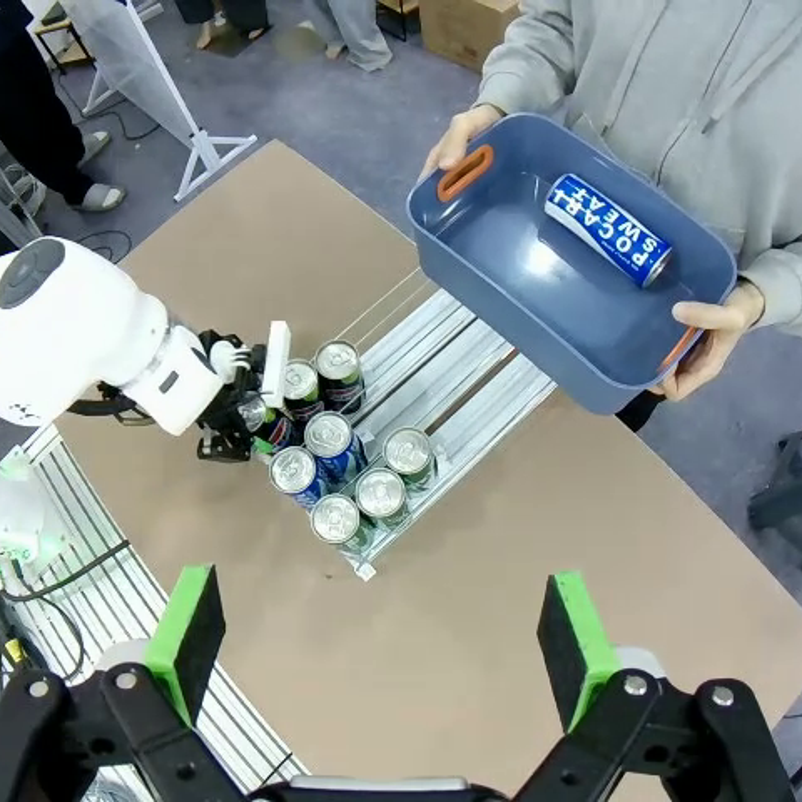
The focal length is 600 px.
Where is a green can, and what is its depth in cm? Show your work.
Pixel: (378, 492)
Edge pixels: (366, 515), (402, 480)
Span in the image = sqrt((402 - 366)^2 + (515 - 480)^2) = 50 px
Real span: about 5.1 cm
Depth = focal length * real span / span in the image = 600 * 5.1 / 50 = 61.2 cm
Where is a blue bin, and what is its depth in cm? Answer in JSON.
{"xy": [604, 335], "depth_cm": 58.9}
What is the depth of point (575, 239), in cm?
62.0
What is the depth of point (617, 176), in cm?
54.6
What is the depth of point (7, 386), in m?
0.421
